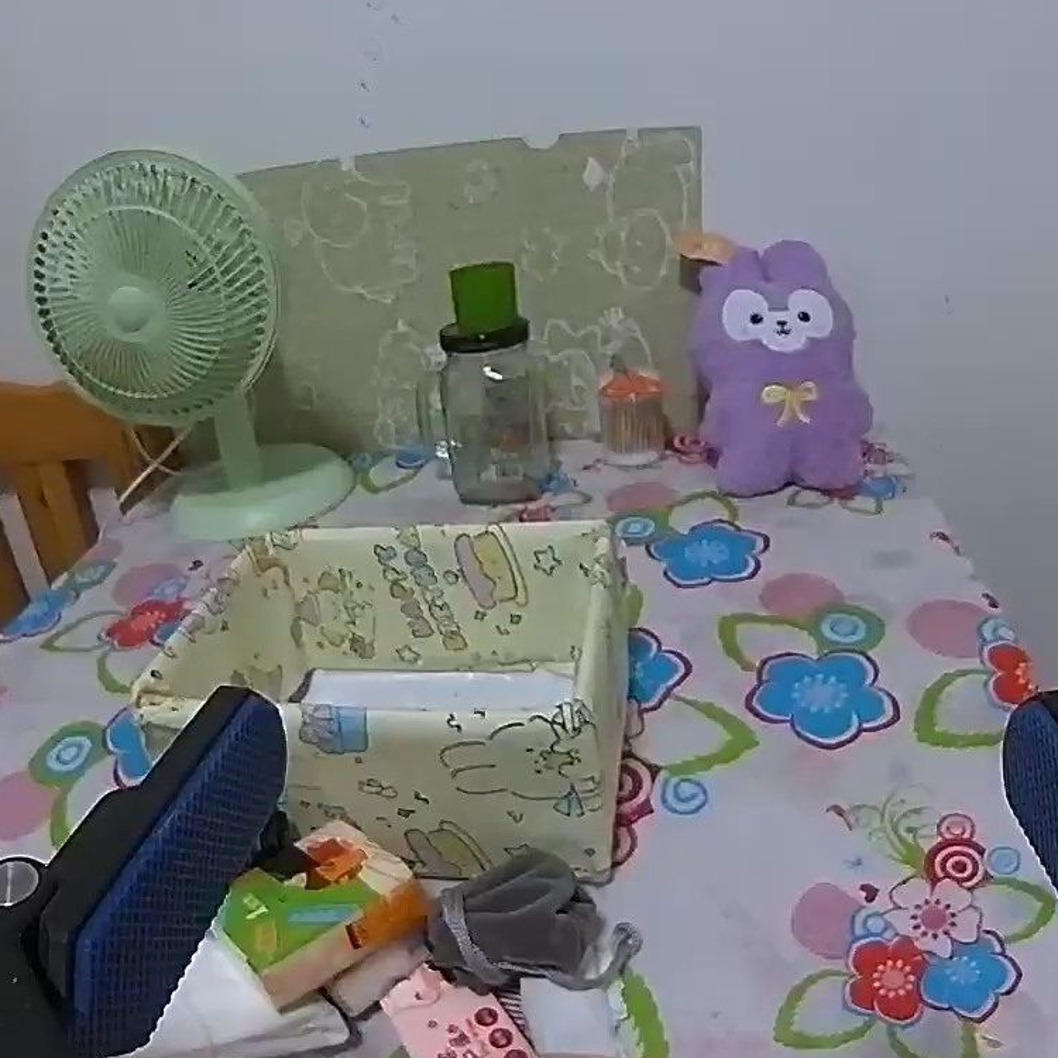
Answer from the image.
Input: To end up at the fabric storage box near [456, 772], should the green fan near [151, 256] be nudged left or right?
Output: right
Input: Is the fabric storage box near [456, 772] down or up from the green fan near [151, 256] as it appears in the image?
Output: down
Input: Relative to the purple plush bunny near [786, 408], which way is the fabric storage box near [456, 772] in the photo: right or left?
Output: left
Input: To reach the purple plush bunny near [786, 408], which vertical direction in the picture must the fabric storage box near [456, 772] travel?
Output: up
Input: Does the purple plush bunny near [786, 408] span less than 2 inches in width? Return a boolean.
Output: false
